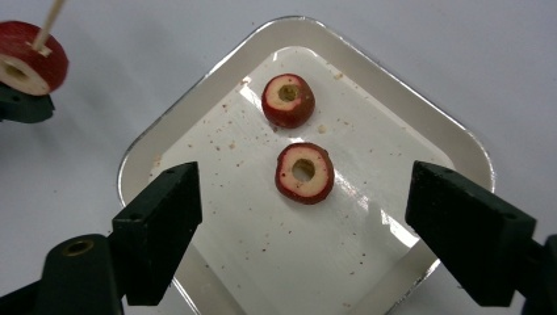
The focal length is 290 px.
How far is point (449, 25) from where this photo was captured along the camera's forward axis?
0.17 metres

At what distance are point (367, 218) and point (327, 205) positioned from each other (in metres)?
0.02

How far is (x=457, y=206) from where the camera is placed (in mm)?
74

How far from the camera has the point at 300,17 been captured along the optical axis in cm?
16.4

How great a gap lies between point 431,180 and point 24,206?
0.24 meters

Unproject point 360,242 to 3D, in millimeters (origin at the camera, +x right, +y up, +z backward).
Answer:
(41, -42, -142)

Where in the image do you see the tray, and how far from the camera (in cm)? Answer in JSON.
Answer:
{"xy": [460, 148], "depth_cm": 13.7}

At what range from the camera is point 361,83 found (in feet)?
0.53

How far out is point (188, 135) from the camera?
17.6 centimetres

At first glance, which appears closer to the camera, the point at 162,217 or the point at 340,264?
the point at 162,217

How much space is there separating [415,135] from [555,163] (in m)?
0.07

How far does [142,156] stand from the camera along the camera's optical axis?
0.17m

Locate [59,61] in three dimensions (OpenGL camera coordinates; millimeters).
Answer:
(-99, 44, -128)

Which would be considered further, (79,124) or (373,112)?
(79,124)

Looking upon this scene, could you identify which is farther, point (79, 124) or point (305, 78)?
point (79, 124)

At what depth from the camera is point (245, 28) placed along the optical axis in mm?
194

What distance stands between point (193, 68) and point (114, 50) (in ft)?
0.23

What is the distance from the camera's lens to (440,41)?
166mm
